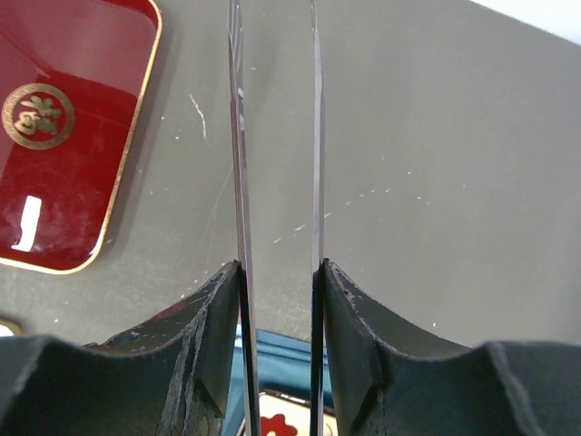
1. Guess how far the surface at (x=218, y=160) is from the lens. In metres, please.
0.314
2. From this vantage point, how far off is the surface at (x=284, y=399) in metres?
0.296
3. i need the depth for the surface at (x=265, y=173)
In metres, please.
0.319
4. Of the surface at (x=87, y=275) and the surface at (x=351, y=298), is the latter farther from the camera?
no
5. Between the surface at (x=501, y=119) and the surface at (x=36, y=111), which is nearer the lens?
surface at (x=36, y=111)
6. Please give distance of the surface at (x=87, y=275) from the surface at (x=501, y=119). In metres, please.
0.412
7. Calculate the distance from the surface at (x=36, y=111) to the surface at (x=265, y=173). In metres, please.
0.197
